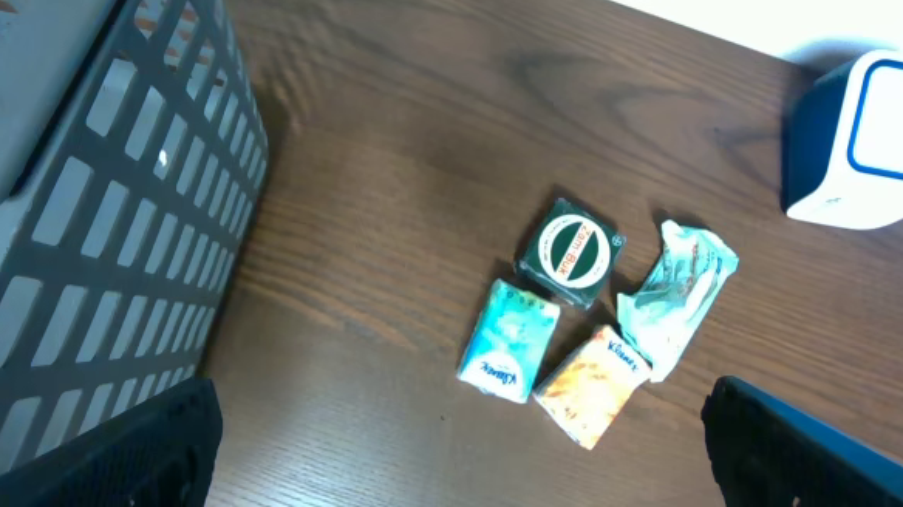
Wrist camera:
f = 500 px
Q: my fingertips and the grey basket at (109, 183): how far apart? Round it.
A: Distance is 0.14 m.
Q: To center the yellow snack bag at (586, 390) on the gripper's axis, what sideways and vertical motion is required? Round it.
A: Move the gripper 0.09 m right and 0.18 m down.
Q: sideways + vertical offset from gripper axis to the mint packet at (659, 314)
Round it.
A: Aligning the claw with the mint packet at (659, 314) in the gripper's frame takes 0.15 m right and 0.14 m down.
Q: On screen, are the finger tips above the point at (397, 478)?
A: Yes.
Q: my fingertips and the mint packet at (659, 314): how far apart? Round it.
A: Distance is 0.31 m.
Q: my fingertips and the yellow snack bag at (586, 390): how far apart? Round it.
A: Distance is 0.28 m.
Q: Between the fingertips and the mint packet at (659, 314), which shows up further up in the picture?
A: In the picture, the mint packet at (659, 314) appears further up.
